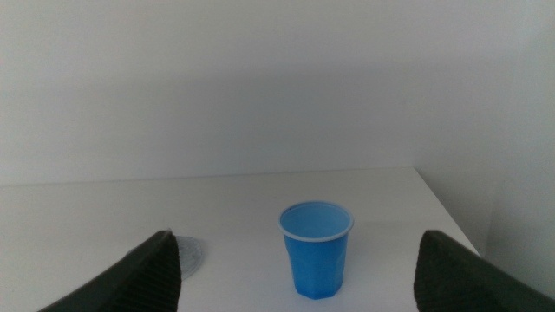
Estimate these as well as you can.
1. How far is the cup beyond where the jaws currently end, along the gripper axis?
Around 8.0 inches
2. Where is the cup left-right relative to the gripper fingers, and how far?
1.2 inches right
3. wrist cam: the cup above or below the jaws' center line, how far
5.7 inches down
